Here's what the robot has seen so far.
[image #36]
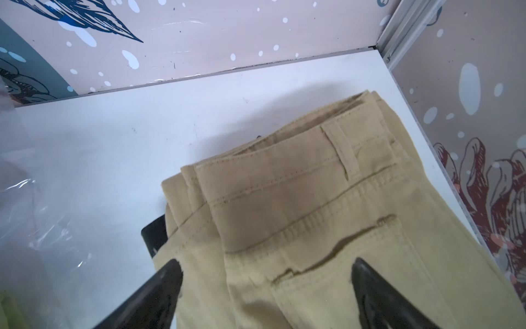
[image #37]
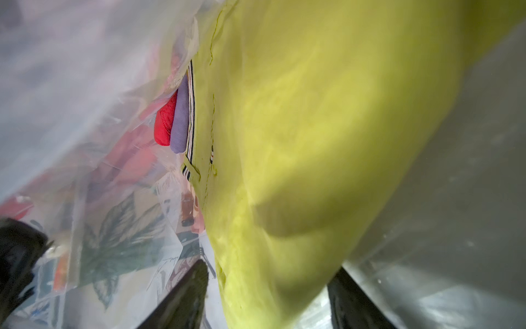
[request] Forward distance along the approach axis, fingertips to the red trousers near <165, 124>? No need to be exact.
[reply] 33 cm.
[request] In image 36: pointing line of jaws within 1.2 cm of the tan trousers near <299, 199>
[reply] No.
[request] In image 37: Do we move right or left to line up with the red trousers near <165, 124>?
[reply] Left.
